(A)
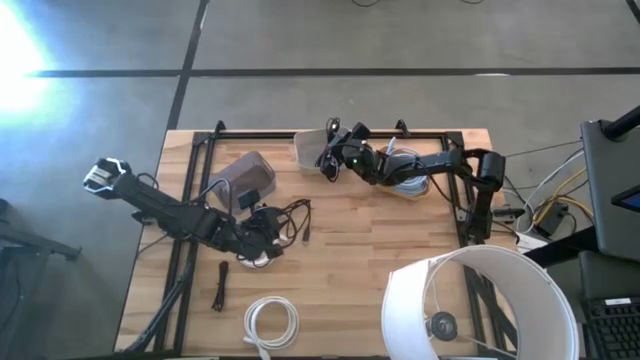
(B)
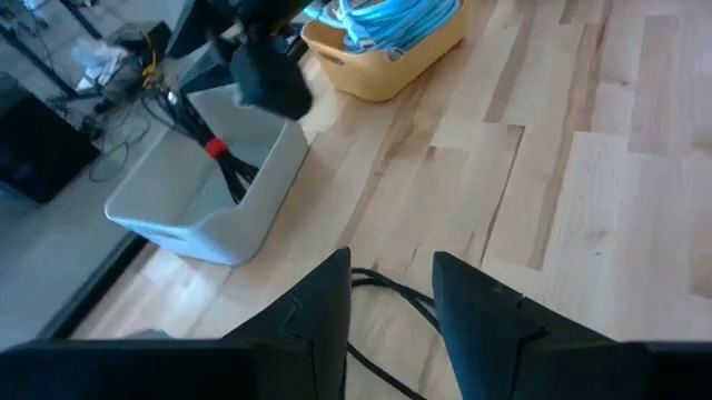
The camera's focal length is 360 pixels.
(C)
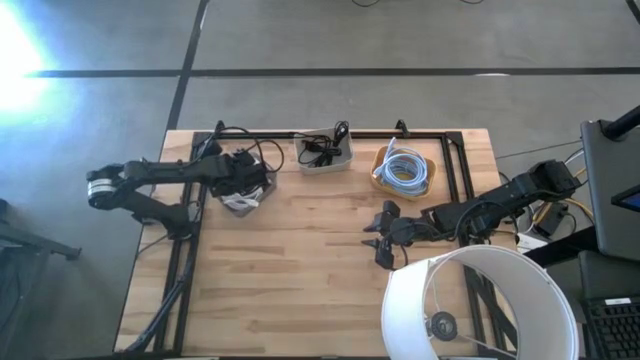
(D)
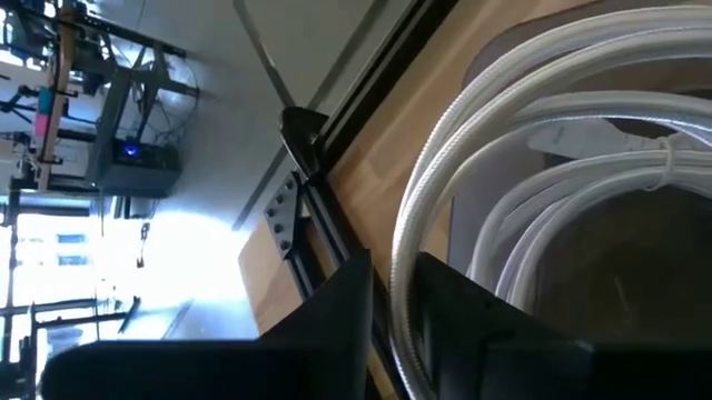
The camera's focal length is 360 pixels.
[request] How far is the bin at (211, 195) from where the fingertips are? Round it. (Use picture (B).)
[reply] roughly 37 cm
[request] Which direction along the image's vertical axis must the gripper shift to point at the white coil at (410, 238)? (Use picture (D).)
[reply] Direction: up.
